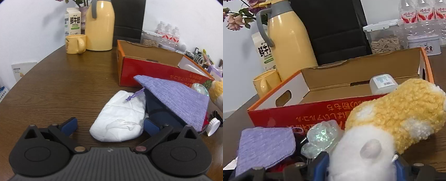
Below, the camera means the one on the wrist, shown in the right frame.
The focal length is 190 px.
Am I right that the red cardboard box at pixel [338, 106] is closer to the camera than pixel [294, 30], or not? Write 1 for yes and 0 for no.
1

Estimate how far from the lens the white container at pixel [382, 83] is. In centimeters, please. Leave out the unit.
27.6

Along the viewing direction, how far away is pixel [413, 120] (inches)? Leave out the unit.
5.4

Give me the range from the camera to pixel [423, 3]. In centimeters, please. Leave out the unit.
59.4

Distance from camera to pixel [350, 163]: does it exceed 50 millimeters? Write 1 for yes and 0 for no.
1

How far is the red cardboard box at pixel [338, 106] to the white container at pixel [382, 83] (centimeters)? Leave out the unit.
7.3

